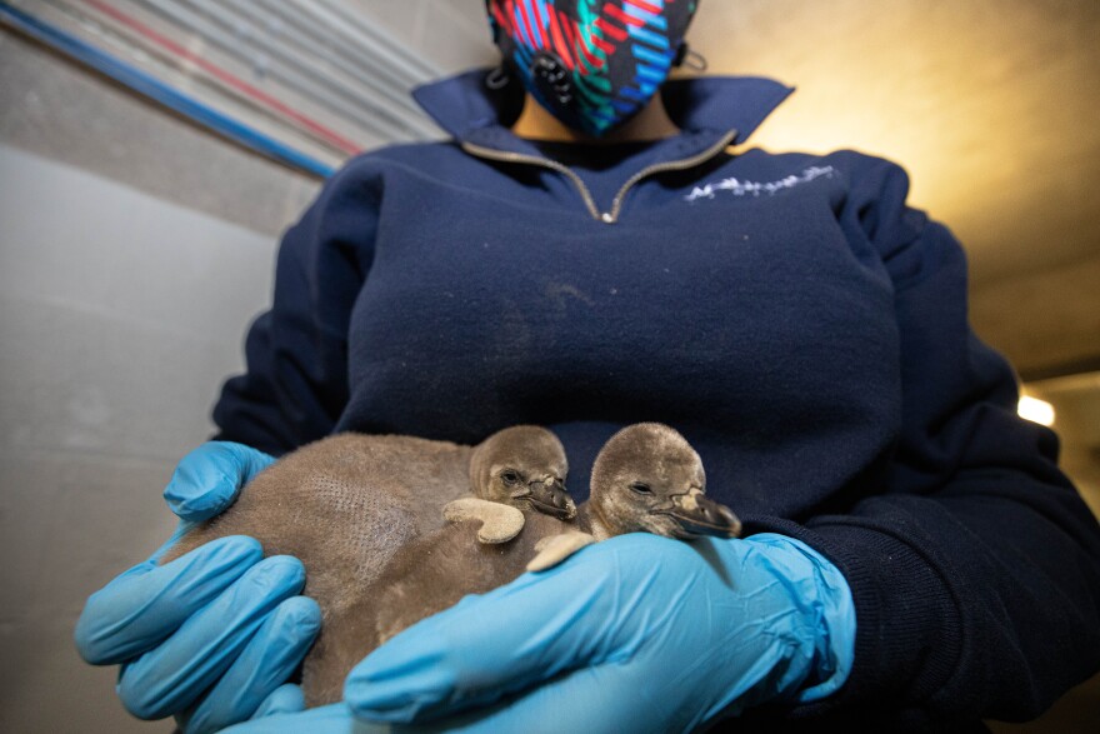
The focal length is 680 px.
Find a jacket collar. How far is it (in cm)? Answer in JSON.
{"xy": [679, 99], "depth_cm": 53.1}
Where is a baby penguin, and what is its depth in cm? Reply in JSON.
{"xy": [471, 565], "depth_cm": 26.8}
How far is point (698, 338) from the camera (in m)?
0.358
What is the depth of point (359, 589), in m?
0.279
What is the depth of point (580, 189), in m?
0.440
